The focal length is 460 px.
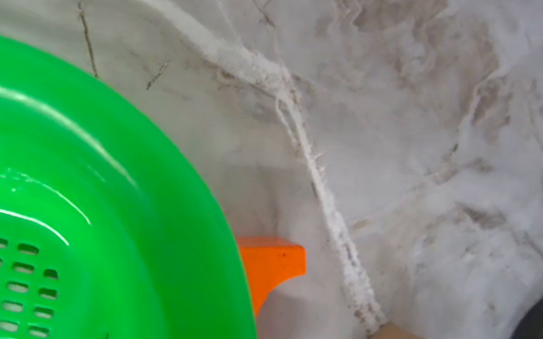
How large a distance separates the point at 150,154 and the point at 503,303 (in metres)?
0.203

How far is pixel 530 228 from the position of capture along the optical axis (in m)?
0.239

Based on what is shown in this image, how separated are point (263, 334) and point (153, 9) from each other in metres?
0.134

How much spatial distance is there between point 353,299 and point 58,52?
0.156 meters

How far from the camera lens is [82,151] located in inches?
3.33

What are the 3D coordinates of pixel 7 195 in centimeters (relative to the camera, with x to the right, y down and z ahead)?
(-9.3, 0.9, 14.7)

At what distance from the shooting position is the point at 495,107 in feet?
0.769

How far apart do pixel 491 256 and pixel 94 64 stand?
0.194 metres

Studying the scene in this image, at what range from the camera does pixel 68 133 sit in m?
0.083

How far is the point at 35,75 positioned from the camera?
7.9 centimetres

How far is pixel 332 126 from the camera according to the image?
0.207 m

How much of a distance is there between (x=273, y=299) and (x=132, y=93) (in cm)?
9.9

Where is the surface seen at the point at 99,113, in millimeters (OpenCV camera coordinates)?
(-33, -10, 83)

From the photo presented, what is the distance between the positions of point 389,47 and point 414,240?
0.081 meters

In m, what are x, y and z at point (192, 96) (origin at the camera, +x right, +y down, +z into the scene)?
(-0.034, -0.029, 0.186)

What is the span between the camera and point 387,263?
214 millimetres

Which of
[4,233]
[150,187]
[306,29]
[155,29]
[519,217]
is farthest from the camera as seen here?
[519,217]

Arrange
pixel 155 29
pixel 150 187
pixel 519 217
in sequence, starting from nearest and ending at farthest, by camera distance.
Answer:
1. pixel 150 187
2. pixel 155 29
3. pixel 519 217

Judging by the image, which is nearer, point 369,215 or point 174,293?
point 174,293

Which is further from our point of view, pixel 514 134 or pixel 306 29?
pixel 514 134

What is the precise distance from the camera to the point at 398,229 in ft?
0.709

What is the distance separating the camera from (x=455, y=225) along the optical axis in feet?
0.741

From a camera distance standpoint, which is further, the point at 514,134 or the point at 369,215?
the point at 514,134
